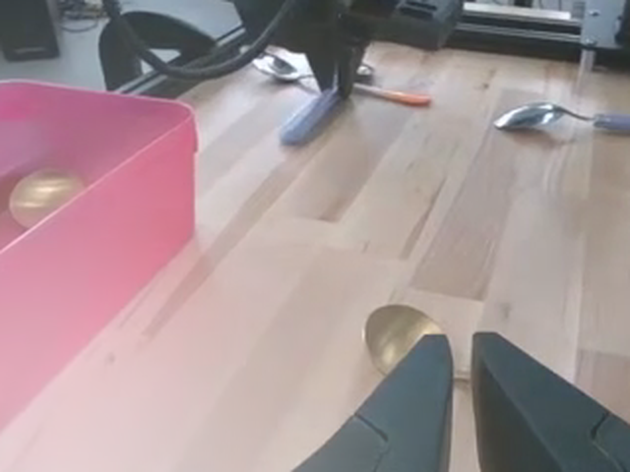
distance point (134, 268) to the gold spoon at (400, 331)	0.125 meters
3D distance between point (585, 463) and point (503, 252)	0.271 meters
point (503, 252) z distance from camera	0.321 meters
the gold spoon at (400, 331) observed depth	0.258 meters
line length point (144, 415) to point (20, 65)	3.339 meters
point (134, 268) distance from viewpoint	0.301 meters
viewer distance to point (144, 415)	0.245 meters
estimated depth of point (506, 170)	0.395 meters
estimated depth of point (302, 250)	0.332 meters
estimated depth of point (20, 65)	3.204 meters
